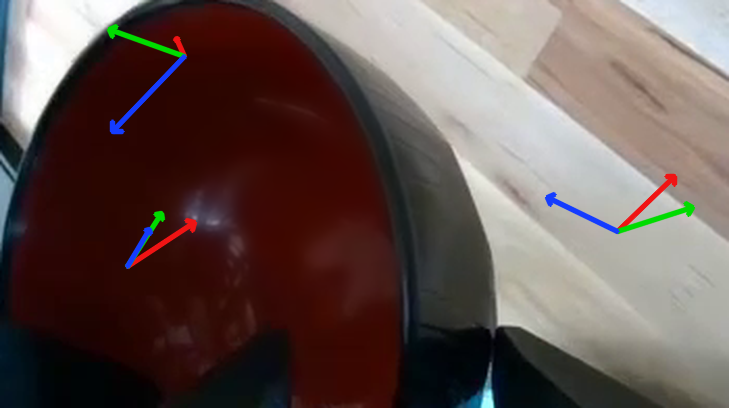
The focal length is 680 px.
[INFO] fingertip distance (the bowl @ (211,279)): 3.0 inches.
